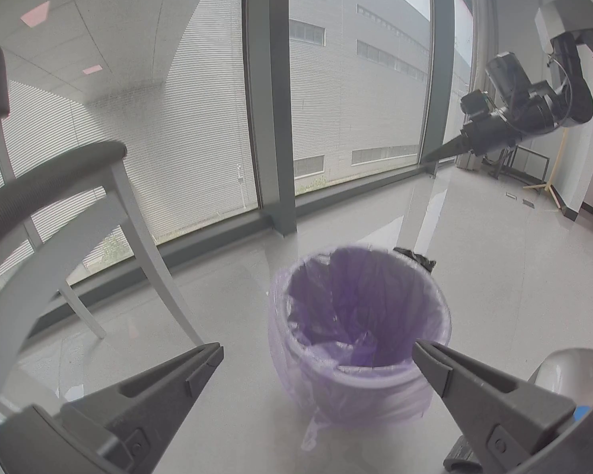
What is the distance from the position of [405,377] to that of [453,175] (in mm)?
1970

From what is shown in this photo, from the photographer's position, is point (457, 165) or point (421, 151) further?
point (457, 165)

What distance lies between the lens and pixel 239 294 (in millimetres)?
556

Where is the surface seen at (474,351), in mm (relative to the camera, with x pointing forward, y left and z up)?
(337, -411, -268)

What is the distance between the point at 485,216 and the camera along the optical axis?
873 millimetres

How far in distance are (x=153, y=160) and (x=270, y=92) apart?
40.5 cm

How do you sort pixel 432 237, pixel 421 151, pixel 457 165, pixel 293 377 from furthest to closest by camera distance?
pixel 457 165
pixel 421 151
pixel 432 237
pixel 293 377

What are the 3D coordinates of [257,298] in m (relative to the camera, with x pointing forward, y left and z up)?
(0.542, 0.106, -0.167)

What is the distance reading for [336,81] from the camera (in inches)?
30.72

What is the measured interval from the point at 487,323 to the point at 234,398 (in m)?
0.635

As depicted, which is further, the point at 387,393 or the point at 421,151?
the point at 421,151

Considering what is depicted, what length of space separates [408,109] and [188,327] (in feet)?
5.308

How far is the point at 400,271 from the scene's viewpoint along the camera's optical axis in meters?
0.302

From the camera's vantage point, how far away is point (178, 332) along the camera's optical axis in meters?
0.452

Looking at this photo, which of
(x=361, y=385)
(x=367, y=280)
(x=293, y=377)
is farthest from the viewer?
(x=367, y=280)

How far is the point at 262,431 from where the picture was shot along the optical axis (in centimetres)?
27.6

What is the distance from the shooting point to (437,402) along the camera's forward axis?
274mm

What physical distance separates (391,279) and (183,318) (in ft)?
1.187

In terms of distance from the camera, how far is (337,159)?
0.989m

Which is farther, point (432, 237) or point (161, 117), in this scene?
point (432, 237)

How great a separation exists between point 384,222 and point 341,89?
2.104 feet

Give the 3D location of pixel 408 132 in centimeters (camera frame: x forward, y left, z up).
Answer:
(124.9, -78.4, 75.7)

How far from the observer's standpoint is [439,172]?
153.8cm
